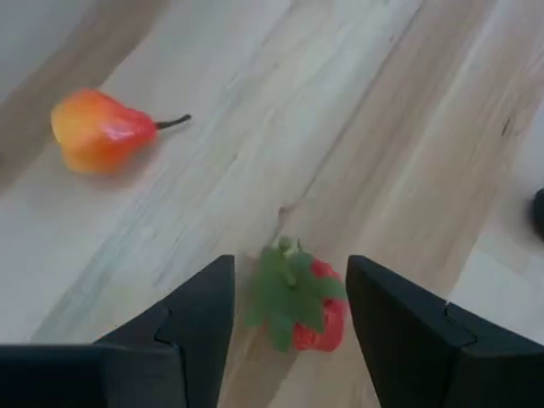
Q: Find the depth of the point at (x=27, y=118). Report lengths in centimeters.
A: 14.9 centimeters.
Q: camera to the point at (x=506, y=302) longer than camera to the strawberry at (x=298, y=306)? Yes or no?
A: Yes.
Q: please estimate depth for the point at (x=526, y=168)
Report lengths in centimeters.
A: 17.6 centimeters.
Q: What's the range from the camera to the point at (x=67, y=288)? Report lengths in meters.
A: 0.135 meters.
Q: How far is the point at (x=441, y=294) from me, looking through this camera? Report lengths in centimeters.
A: 15.5 centimeters.
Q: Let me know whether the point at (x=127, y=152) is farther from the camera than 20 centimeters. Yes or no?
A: No.
